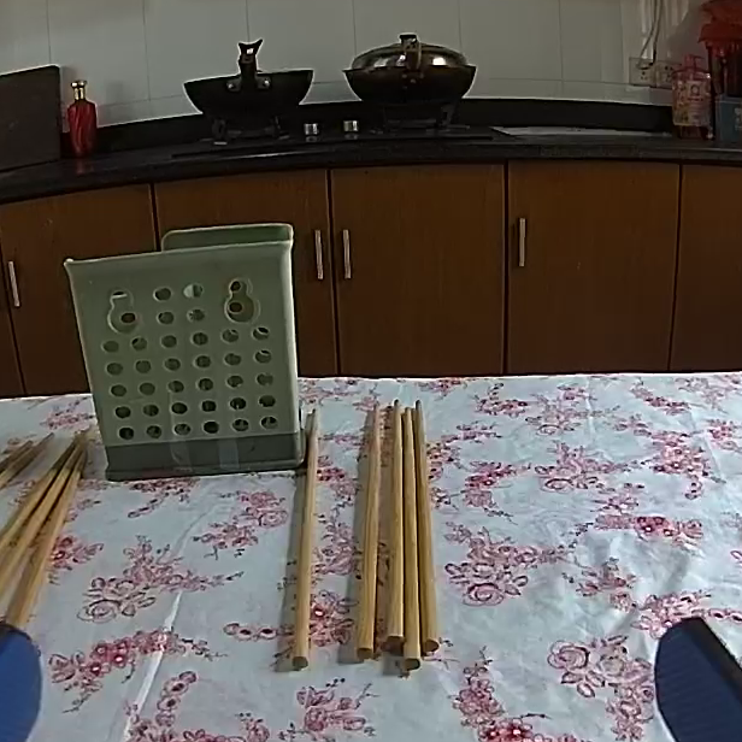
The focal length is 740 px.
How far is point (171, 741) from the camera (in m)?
0.255
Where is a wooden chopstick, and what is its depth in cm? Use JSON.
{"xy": [310, 469], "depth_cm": 44.1}
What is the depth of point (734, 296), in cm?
158.2
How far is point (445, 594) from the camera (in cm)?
33.4
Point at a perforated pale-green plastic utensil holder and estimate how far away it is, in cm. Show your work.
Position in the image: (189, 328)
Endpoints: (85, 358), (295, 345)
Span in the image = √((295 − 85)² + (358 − 345)²) = 210 px
Physical span ≈ 12.6 cm
Depth = focal length × physical span / span in the image = 740 × 12.6 / 210 = 44.4 cm
